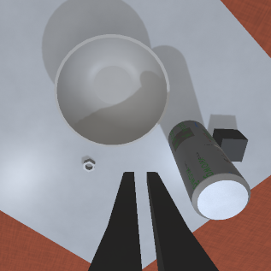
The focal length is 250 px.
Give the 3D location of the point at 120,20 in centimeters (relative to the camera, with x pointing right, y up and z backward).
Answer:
(-1.8, 13.1, -28.8)

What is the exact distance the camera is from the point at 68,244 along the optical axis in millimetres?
432

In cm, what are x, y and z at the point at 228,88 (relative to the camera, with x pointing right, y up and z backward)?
(11.6, 6.0, -33.0)

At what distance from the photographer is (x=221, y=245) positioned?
450 mm

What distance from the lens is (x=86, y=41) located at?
0.247 m

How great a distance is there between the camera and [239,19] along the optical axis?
0.296 meters

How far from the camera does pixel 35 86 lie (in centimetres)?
31.3

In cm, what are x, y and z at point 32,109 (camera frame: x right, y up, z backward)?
(-13.7, 3.4, -32.5)

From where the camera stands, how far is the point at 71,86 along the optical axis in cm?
29.5

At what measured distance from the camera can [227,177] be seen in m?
0.226

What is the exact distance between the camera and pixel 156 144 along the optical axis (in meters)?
0.358

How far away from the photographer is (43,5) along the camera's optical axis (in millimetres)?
275
